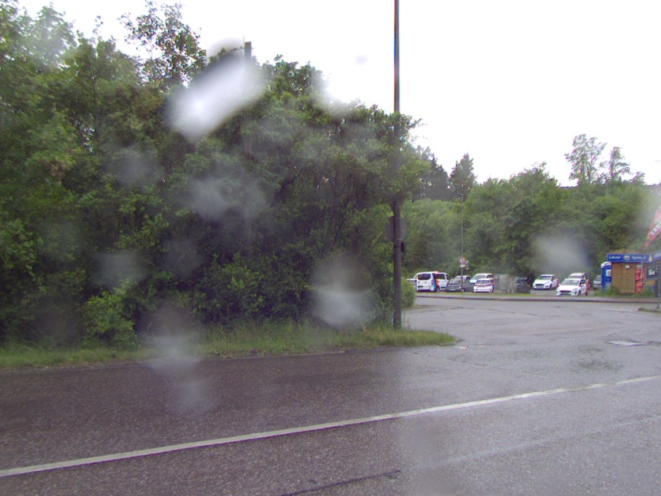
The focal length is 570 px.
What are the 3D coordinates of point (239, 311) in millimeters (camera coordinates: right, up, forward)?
(-1880, -1256, 11469)

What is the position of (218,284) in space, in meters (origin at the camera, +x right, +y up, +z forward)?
(-2.33, -0.72, 11.61)

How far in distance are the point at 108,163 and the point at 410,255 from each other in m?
66.1

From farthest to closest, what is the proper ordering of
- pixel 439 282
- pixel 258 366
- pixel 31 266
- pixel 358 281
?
pixel 439 282 > pixel 358 281 > pixel 258 366 > pixel 31 266

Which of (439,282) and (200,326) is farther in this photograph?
(439,282)

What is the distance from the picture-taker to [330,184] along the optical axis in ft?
40.0

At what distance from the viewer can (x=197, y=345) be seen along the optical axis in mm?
9483

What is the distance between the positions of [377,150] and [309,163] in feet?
5.26

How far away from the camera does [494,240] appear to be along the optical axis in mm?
74157

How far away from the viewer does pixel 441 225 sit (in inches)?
3008

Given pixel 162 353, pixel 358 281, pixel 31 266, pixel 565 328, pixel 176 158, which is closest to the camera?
pixel 162 353

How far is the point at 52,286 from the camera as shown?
9999 millimetres

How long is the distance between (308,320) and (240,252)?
209cm

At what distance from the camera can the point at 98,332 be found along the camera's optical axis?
11316mm

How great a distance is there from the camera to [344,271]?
12.7 m

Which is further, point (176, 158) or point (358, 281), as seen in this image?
point (358, 281)

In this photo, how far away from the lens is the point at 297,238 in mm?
12180

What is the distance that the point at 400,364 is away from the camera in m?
8.99

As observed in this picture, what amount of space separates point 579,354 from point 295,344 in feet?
16.9

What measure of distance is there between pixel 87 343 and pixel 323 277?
556 centimetres

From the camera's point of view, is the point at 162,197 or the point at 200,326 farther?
the point at 162,197

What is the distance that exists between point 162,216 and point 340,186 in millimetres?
4016

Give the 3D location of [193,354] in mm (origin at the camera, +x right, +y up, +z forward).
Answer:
(-2242, -1684, 9084)
